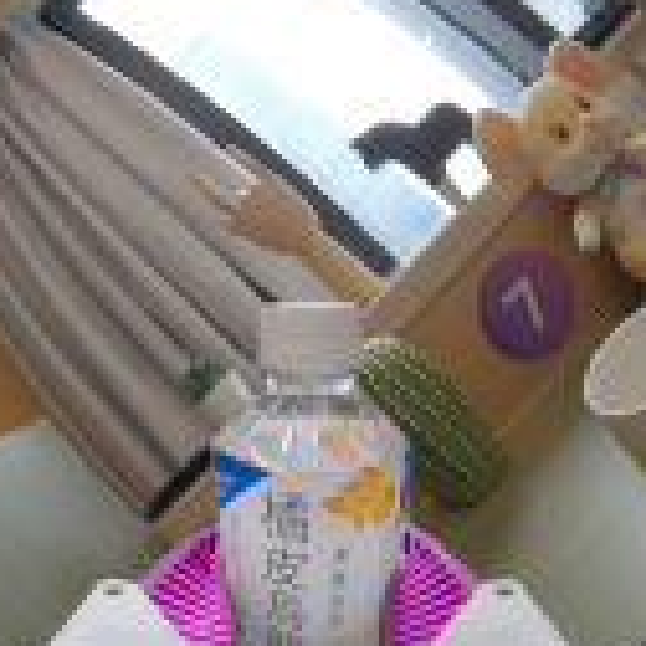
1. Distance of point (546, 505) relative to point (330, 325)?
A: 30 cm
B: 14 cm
A
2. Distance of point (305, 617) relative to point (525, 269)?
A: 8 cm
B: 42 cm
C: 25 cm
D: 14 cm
B
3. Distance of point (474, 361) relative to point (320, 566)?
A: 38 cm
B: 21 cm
A
